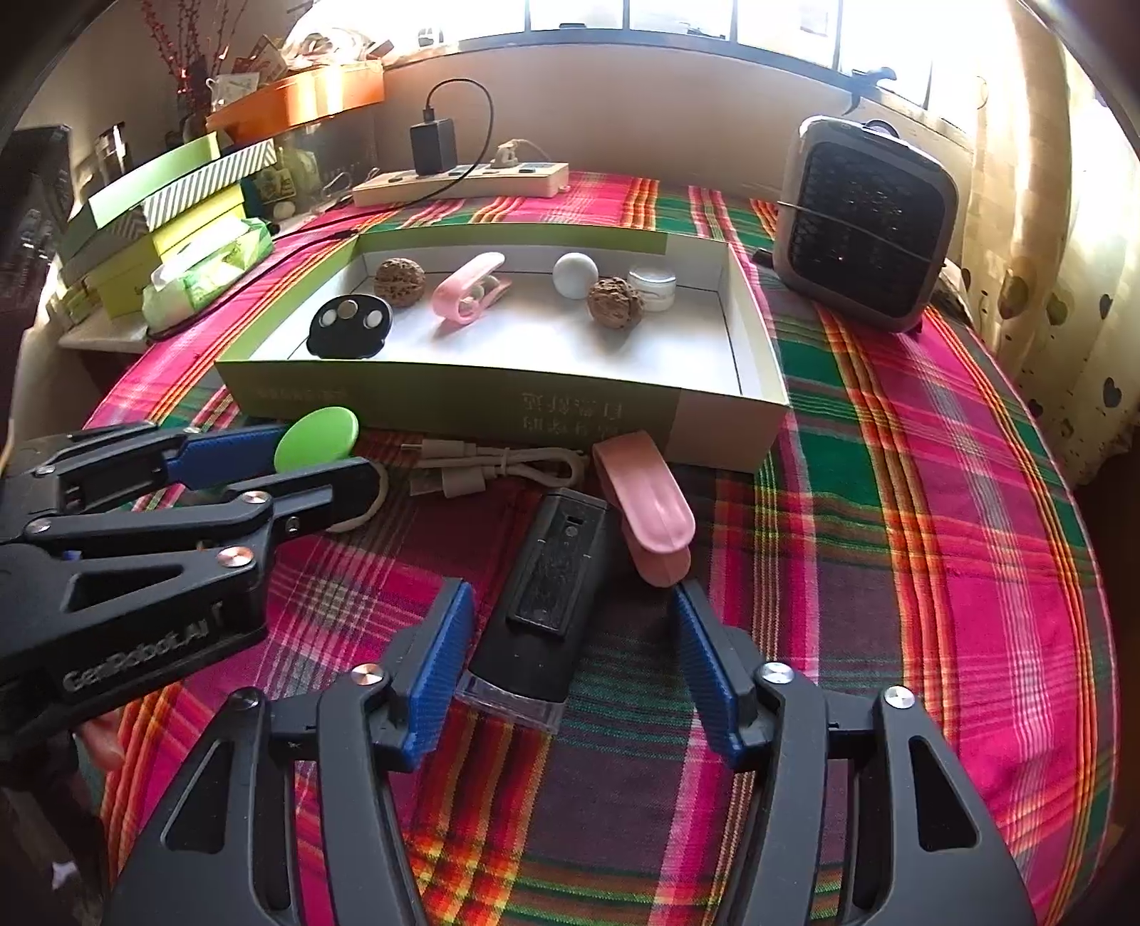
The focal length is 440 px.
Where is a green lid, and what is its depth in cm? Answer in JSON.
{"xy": [322, 435], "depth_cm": 12.7}
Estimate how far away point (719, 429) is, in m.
0.140
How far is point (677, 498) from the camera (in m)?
0.122
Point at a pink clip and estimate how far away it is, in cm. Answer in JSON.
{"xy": [659, 526], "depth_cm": 11.7}
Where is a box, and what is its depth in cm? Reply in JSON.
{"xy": [536, 371], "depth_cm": 13.5}
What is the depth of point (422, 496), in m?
0.151
